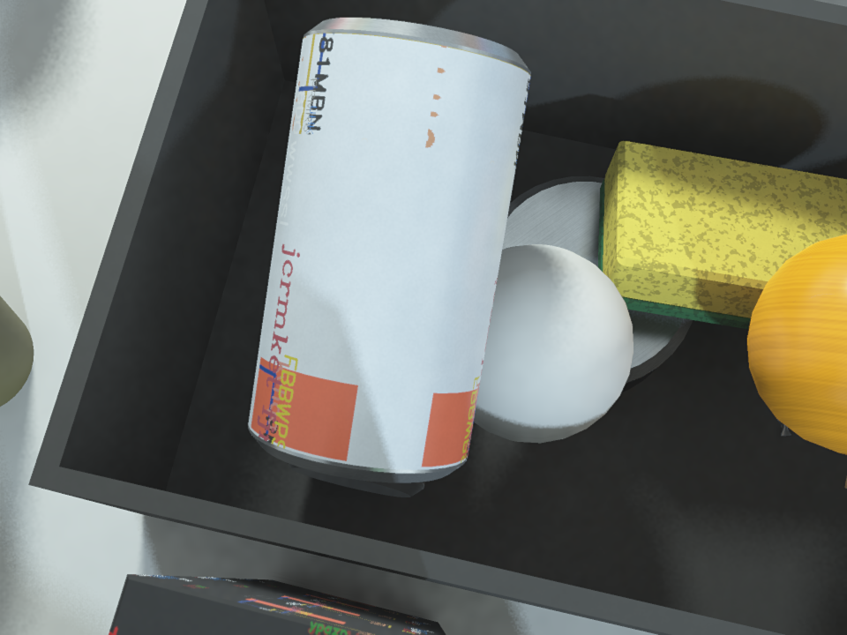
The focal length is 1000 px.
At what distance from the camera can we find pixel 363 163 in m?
0.259

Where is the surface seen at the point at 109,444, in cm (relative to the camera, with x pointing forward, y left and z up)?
(31.3, 9.9, -4.0)

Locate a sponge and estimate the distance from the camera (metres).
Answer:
(707,229), 0.345 metres

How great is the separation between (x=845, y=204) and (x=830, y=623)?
158 mm

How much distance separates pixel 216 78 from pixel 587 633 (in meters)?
0.245

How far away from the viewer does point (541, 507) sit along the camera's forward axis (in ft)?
1.277

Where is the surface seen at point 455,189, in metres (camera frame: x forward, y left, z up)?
(0.262, -0.008, 0.034)

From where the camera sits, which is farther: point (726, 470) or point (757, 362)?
point (726, 470)

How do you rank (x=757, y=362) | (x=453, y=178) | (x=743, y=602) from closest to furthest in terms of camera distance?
(x=453, y=178), (x=757, y=362), (x=743, y=602)

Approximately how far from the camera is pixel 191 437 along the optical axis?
395mm

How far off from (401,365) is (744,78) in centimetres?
17.9

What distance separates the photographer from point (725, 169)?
36.1 cm

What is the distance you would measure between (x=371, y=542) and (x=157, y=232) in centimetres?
12.1

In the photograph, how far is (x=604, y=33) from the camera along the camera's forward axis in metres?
0.347

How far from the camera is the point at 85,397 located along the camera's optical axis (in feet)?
0.931

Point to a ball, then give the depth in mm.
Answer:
[551, 347], 303 mm

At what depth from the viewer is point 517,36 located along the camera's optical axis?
362 millimetres

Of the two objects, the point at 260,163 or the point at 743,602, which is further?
the point at 260,163

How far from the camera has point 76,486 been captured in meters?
0.274
